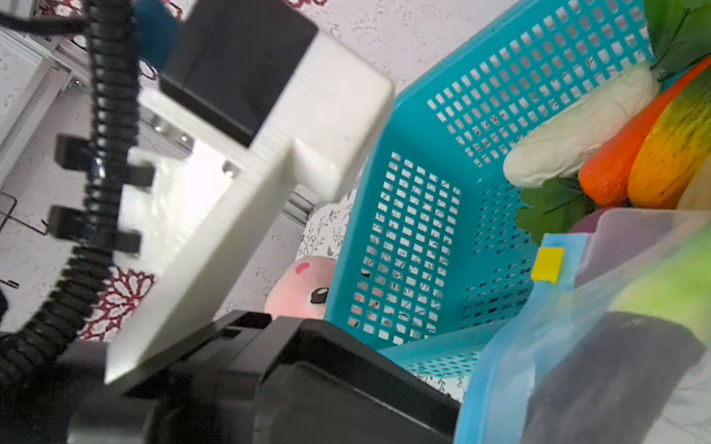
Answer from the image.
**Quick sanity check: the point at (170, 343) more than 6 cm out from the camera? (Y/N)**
Y

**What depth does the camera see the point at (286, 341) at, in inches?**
The point at (286, 341) sits about 5.7 in away.

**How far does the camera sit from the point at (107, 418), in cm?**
Looks like 9.7 cm.

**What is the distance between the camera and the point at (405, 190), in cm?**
About 49.3 cm from the camera.

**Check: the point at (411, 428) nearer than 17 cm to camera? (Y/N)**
Y

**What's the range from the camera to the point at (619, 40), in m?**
The camera is 0.376 m from the point at (619, 40).

